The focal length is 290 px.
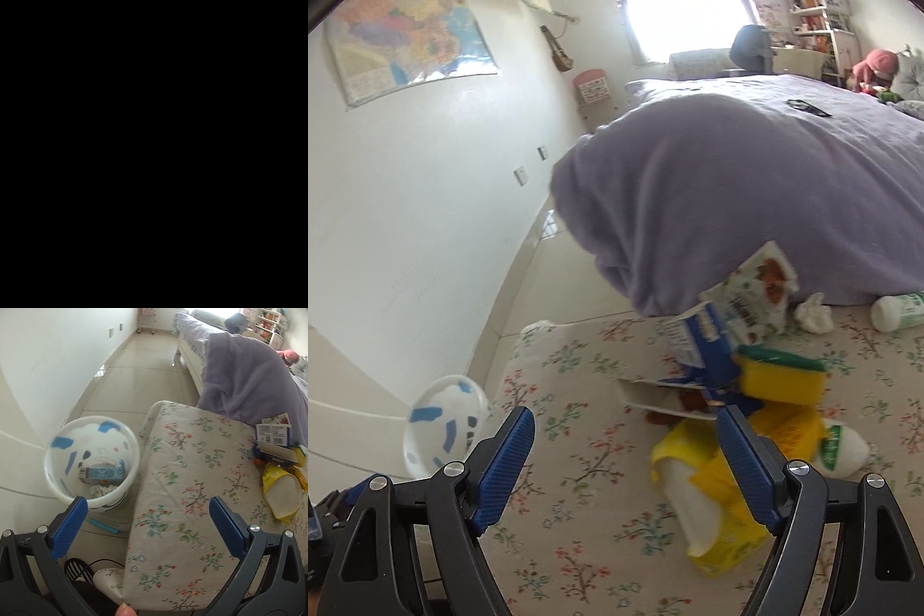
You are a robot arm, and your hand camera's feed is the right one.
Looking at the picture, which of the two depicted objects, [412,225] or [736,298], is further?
[412,225]

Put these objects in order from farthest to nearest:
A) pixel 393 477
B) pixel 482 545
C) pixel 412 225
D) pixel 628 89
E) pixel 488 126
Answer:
pixel 628 89 > pixel 488 126 > pixel 412 225 > pixel 393 477 > pixel 482 545

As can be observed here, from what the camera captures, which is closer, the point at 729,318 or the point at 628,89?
the point at 729,318

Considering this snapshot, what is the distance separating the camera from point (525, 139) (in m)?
1.336

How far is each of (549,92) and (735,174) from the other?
2192 mm

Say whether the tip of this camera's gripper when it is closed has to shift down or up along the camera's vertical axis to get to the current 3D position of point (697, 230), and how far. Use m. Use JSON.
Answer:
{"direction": "up", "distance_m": 0.125}

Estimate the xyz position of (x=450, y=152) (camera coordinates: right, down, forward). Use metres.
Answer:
(-0.580, -0.555, 0.799)

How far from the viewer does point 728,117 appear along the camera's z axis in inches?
9.34

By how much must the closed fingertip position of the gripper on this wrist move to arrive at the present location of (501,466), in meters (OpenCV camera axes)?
(-0.041, -0.001, -0.052)

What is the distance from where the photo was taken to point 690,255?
0.945 ft

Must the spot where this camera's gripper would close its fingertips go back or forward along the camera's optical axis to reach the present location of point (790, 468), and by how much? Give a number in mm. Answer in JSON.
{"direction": "back", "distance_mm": 63}

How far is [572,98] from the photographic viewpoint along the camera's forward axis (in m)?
2.229

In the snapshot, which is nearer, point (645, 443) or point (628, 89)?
point (645, 443)

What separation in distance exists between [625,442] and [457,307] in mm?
733

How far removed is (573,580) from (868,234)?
0.439 metres

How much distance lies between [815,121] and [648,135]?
0.848 feet

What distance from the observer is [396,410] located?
0.424 metres

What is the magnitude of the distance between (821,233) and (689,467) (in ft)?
0.780

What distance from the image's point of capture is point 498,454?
3.00 inches

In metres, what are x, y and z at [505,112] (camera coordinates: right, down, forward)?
(-0.559, -1.000, 1.163)

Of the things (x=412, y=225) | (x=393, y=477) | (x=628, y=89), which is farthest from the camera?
(x=628, y=89)

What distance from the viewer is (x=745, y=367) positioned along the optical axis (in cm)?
18.0

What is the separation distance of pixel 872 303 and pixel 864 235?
0.282 feet

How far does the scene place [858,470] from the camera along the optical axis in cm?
15.2

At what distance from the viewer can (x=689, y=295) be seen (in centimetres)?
30.8

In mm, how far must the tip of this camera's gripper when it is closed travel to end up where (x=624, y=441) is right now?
147

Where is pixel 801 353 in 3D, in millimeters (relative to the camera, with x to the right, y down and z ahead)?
(184, 42, 246)
